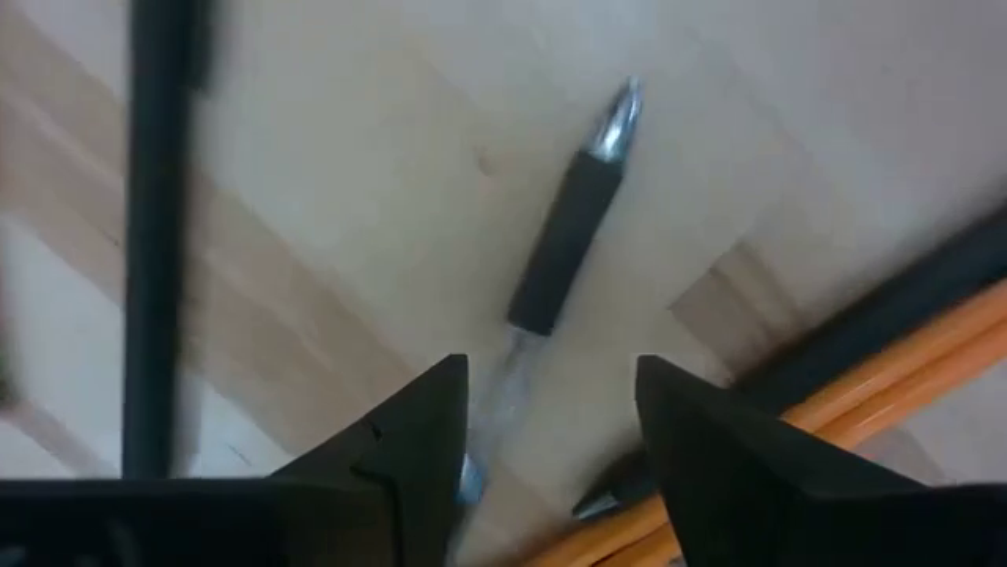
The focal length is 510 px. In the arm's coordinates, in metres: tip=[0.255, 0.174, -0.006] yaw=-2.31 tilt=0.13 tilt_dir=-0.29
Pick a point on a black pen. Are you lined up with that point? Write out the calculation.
Black pen: pixel (560, 259)
Where the gripper would land: (553, 359)
Gap right in the image ≈ 0.001 m
Gap up in the image ≈ 0.024 m
Image right, in the arm's axes = (cos(yaw), sin(yaw)) = (cos(-2.31), sin(-2.31)) = (-0.674, -0.739)
Image up, in the arm's axes = (-sin(yaw), cos(yaw)) = (0.739, -0.674)
Move = gap right × image right + gap up × image up = 0.001 × (-0.674, -0.739) + 0.024 × (0.739, -0.674) = (0.017, -0.017) m
Target = tip + move = (0.255, 0.174) + (0.017, -0.017) = (0.272, 0.157) m
Length of the move = √(0.017² + (-0.017)²) = 0.024 m
Lined up (within 0.02 m)? 0.024 ≥ 0.02, so no
